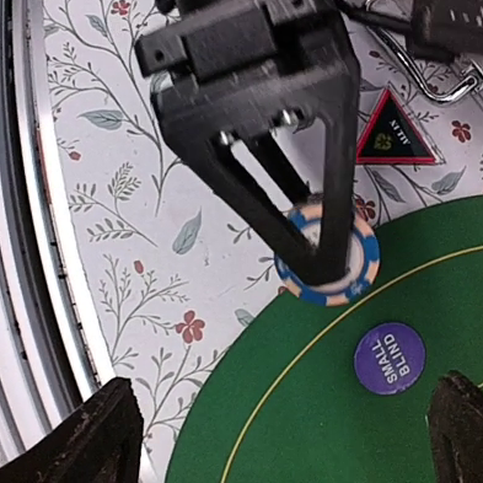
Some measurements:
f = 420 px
- Would panning the wrist camera slightly right bring the purple disc nearer the image centre?
- yes
- Of two statements, 'the purple disc is left of the centre' and 'the purple disc is right of the centre', which is false, the second or the first?
- the first
